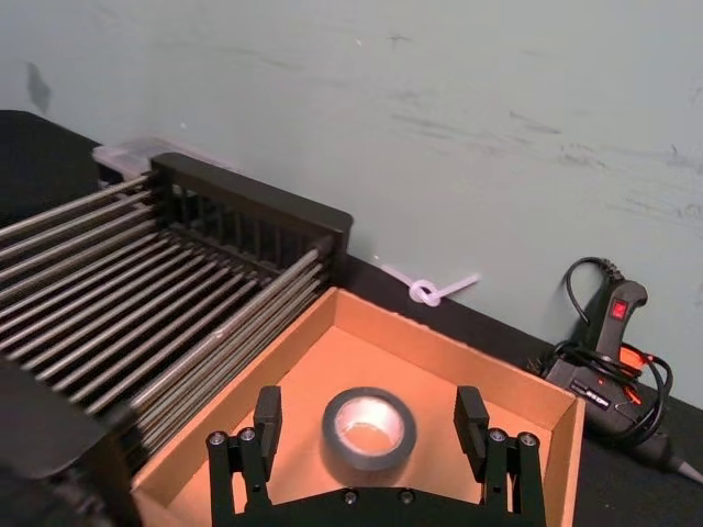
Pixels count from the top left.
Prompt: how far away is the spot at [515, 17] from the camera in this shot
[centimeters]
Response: Close to 29.1 cm.

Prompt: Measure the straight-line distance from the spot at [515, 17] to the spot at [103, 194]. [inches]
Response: Close to 13.8 in.

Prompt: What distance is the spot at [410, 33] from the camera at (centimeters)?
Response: Roughly 33.6 cm.

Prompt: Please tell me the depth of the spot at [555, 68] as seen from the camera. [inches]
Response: 11.5 in from the camera.

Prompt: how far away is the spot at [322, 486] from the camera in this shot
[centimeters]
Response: Looks like 26.1 cm.

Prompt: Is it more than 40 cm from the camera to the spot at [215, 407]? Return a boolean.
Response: False

